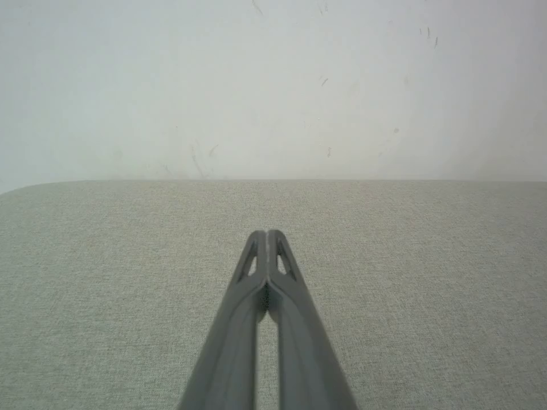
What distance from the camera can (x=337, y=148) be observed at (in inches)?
21.73

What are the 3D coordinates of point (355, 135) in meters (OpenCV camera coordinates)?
(0.157, -0.133, 0.538)

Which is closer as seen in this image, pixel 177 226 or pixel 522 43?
pixel 177 226

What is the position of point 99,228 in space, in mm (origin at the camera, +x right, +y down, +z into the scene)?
(-190, 26, 308)

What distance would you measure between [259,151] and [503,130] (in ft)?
1.627

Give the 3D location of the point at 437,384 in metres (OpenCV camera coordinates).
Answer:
(0.105, 0.116, 0.178)

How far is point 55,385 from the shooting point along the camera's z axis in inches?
6.91

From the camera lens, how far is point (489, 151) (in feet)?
1.882

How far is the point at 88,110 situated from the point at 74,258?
33.3 centimetres

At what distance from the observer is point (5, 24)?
398 mm

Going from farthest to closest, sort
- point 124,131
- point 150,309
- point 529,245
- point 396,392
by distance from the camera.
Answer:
point 124,131
point 529,245
point 150,309
point 396,392

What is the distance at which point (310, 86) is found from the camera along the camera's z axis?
0.481 m

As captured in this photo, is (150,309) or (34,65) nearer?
(150,309)

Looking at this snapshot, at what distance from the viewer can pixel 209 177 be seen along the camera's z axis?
574mm

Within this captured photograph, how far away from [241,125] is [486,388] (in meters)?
0.473

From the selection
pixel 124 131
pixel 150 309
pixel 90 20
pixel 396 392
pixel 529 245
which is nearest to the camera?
pixel 396 392

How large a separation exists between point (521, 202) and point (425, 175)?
0.728 feet

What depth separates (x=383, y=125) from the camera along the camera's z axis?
528 millimetres

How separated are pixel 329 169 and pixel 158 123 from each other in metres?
0.338

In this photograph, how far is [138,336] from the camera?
0.661 ft

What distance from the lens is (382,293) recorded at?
23.3 centimetres

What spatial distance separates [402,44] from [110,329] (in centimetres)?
54.2

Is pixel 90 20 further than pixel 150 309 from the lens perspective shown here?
Yes
